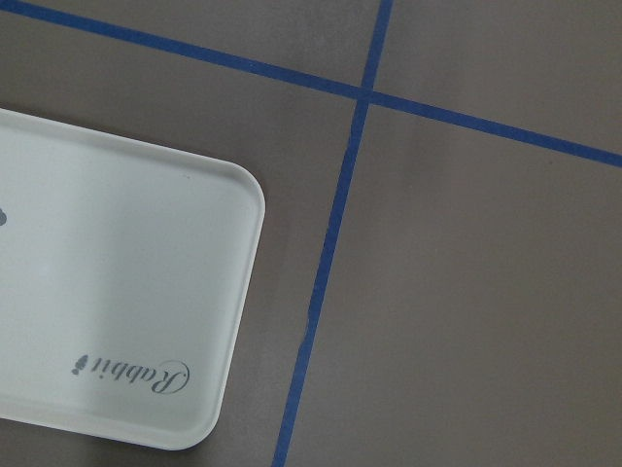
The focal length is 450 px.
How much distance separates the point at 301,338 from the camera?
1.179ft

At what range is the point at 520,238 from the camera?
0.368 metres

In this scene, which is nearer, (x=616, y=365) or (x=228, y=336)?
(x=228, y=336)

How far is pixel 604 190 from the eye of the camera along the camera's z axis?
37.1cm

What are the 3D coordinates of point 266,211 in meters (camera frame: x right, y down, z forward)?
(-0.035, -0.016, 0.352)

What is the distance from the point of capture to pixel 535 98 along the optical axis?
36.4 centimetres

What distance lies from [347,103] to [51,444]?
1.161 feet

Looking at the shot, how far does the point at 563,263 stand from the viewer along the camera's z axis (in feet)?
1.218

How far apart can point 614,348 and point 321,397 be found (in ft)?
0.825

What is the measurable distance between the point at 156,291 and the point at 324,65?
21.9cm

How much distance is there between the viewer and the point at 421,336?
366mm

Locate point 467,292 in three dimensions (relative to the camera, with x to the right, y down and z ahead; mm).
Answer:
(128, 49, 367)

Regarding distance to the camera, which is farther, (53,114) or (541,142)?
(541,142)

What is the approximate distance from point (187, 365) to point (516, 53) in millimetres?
362

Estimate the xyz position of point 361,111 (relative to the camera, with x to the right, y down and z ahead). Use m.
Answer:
(0.039, -0.095, 0.355)

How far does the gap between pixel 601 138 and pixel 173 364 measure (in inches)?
15.43

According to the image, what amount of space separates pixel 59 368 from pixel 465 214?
0.340 meters

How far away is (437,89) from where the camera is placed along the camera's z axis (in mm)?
358

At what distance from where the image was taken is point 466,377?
37.0 cm

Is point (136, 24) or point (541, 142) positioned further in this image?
point (541, 142)

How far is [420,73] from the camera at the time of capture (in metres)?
0.357
